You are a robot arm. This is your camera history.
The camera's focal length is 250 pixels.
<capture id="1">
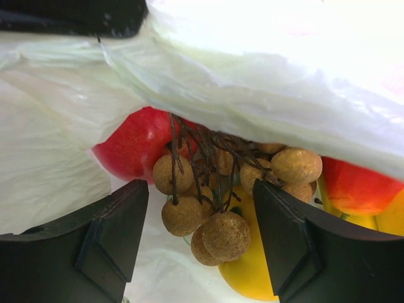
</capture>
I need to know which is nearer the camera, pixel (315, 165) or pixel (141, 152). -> pixel (315, 165)
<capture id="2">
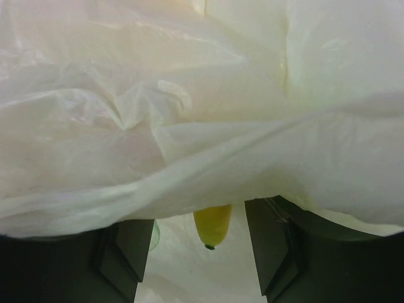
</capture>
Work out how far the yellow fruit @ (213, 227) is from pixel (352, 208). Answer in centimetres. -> 10.9
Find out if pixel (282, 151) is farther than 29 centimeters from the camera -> no
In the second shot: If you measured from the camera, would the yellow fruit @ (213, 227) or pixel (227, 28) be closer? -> yellow fruit @ (213, 227)
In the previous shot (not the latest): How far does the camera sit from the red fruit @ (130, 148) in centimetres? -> 14.6
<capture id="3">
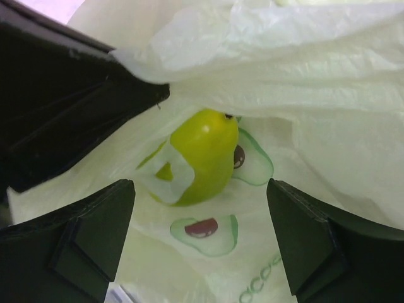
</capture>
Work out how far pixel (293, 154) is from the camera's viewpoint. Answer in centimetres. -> 20.1
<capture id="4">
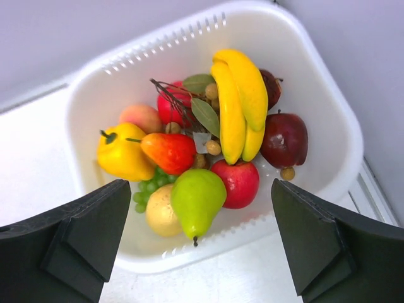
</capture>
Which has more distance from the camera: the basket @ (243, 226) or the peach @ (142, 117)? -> peach
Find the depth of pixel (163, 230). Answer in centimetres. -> 35.4
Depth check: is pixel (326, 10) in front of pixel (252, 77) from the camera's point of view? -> no
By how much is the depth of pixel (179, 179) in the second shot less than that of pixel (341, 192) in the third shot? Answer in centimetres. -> 4.1
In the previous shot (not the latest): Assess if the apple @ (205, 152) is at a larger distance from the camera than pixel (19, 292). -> yes
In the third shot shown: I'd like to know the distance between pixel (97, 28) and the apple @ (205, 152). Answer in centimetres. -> 18.7
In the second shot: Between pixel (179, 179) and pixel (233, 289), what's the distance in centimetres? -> 13.5
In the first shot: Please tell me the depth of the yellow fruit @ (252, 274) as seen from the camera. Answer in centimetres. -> 15.4
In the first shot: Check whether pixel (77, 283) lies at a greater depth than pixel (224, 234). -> no
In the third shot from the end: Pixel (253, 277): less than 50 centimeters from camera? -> yes
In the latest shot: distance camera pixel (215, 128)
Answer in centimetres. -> 35.4
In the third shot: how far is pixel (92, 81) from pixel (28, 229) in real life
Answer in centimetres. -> 6.4
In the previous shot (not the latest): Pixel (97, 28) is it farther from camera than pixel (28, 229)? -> yes
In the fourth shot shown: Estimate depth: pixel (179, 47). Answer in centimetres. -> 35.4
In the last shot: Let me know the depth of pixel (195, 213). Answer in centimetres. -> 28.4
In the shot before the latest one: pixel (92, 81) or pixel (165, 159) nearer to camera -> pixel (92, 81)
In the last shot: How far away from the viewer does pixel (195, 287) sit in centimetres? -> 39.7
